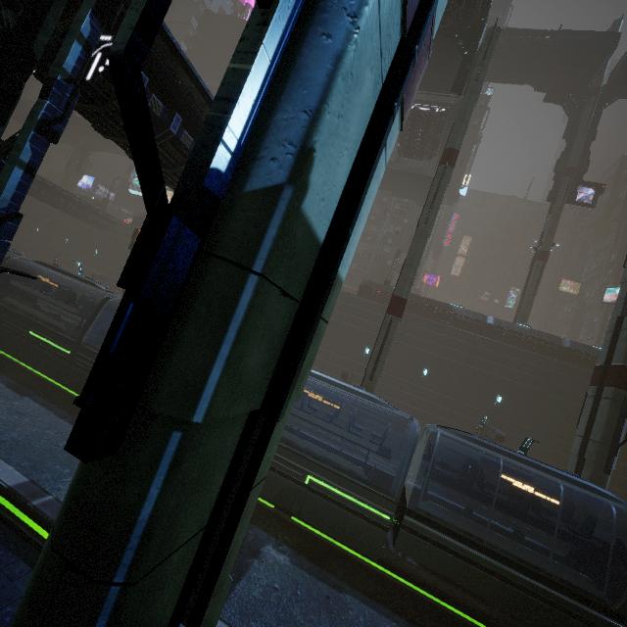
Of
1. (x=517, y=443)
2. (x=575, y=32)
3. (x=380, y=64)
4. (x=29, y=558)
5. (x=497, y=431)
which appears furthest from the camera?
(x=575, y=32)

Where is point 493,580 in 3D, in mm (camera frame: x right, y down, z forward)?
(5748, 8536, 10023)

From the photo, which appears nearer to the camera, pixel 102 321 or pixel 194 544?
pixel 194 544

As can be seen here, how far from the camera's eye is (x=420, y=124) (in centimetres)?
2728

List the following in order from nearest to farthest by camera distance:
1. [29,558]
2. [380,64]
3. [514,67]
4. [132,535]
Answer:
[132,535] < [380,64] < [29,558] < [514,67]

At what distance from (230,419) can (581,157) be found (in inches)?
1676

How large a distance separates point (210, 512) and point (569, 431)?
105 ft

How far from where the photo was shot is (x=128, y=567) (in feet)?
5.55

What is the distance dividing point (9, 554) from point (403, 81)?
10708 mm

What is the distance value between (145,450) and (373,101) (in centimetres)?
302

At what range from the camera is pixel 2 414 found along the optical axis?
1312cm

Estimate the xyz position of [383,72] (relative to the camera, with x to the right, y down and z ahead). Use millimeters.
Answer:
(584, -2005, 2613)

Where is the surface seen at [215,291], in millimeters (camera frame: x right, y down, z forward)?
(-544, -122, 1731)

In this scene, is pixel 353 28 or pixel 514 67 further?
pixel 514 67

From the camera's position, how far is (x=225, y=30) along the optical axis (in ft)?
186

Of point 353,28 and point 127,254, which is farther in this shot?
point 127,254

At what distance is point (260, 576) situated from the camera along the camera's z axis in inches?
385

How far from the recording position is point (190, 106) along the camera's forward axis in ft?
30.8

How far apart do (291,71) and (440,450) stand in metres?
30.4

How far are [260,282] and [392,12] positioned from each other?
92.2 inches

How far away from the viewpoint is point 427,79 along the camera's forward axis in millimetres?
25250

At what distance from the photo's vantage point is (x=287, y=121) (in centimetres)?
183

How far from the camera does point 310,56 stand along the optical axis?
6.08 feet
